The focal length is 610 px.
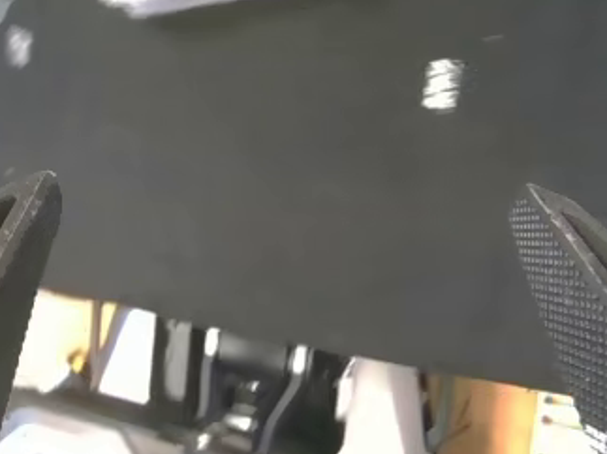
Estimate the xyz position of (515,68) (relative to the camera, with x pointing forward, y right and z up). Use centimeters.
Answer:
(37.1, 12.2, 9.3)

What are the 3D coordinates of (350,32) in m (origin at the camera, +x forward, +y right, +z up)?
(0.392, 0.029, 0.123)

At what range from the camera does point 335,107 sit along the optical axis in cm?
39.8

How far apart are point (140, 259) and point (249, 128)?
12.7 cm

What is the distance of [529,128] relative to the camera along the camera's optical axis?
0.372 meters

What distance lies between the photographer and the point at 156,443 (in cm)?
45.8

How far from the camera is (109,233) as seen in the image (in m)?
0.447

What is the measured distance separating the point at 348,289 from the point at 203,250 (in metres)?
0.105

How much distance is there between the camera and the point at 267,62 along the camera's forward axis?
406 millimetres

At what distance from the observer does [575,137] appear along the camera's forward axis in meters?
0.367

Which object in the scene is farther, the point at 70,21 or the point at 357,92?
the point at 70,21

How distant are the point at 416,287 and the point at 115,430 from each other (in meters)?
0.258

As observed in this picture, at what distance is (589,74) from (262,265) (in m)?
0.227

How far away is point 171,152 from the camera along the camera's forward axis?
42.9 centimetres

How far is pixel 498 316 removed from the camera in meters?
0.384

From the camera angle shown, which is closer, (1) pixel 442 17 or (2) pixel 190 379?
(1) pixel 442 17

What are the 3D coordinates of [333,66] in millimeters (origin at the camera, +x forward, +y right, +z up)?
(396, 18, 103)

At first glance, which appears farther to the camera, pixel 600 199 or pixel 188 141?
pixel 188 141

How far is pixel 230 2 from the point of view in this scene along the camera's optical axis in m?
0.410

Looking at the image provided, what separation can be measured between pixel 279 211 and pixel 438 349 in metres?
0.135
